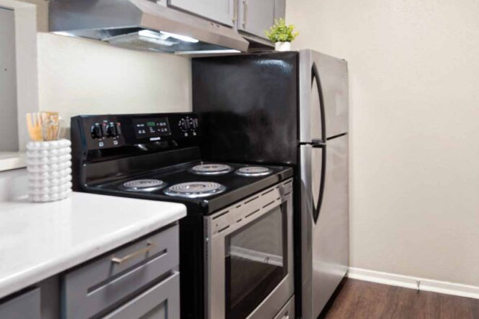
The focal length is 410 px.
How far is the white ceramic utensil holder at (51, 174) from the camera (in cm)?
143.8
